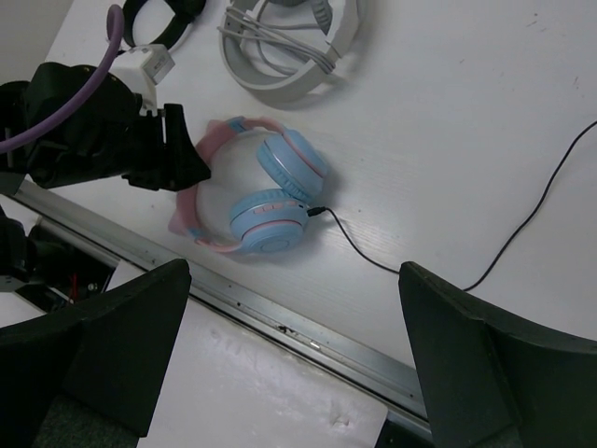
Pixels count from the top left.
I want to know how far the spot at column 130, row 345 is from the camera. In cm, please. It's roughly 10.0 centimeters from the lens.
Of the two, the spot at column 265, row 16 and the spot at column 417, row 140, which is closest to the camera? The spot at column 417, row 140 is in front.
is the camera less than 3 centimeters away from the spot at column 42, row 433 nope
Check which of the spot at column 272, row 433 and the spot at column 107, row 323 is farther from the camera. The spot at column 272, row 433 is the farther one.
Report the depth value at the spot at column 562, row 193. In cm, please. Maybe 35.8 centimeters.
